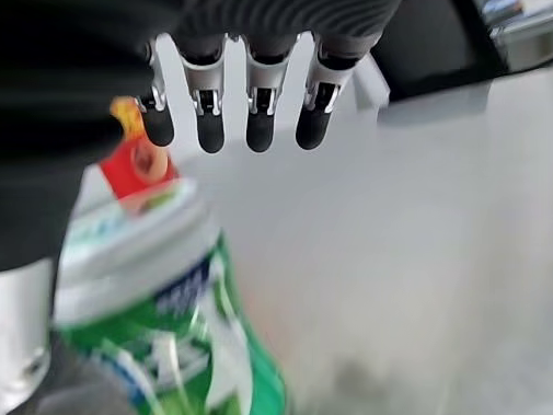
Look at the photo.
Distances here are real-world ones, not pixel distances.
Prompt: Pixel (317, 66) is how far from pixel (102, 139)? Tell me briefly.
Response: Straight-line distance, pixel (102, 139) to pixel (317, 66): 4.1 inches.

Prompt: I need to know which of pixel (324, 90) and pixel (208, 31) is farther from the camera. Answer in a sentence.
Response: Measured from the camera, the farther of pixel (324, 90) and pixel (208, 31) is pixel (324, 90).

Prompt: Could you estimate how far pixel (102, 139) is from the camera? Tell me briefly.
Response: The distance between the lens and pixel (102, 139) is 2.3 inches.

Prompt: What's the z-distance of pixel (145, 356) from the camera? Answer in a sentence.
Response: In this image, the depth of pixel (145, 356) is roughly 6.2 inches.

